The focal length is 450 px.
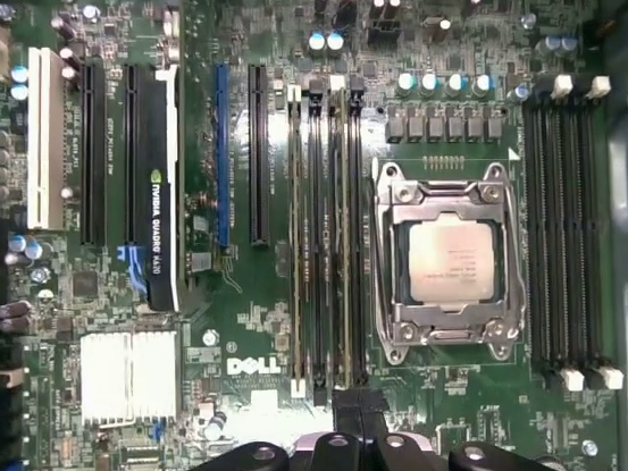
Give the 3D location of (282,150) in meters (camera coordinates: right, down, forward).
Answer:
(-0.016, -0.043, 0.230)

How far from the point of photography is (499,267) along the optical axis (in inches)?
8.91

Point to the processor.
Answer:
(453, 258)

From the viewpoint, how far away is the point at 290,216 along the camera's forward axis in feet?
0.744

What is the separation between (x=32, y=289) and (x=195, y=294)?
0.098 meters

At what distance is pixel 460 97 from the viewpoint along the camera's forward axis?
234 mm

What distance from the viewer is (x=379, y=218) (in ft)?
0.747

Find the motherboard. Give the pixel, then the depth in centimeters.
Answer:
(276,336), 22.6 centimeters

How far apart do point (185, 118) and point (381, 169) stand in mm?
106

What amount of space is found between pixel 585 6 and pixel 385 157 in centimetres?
14.1

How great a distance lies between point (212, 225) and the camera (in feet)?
0.663

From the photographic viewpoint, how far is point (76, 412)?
222 millimetres

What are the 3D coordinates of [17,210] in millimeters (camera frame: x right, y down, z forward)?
(-143, -12, 221)

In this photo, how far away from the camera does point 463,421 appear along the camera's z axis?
0.226 meters

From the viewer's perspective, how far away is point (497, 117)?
0.234 meters

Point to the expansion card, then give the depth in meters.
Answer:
(159, 187), 0.159 meters

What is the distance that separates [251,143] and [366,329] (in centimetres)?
11.0
